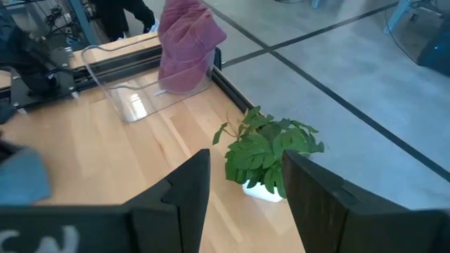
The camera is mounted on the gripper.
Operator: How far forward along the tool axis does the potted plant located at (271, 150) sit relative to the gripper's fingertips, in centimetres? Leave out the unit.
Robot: 16.9
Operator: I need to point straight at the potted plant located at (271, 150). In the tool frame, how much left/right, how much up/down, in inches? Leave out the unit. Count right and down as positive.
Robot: (1.9, 3.0)
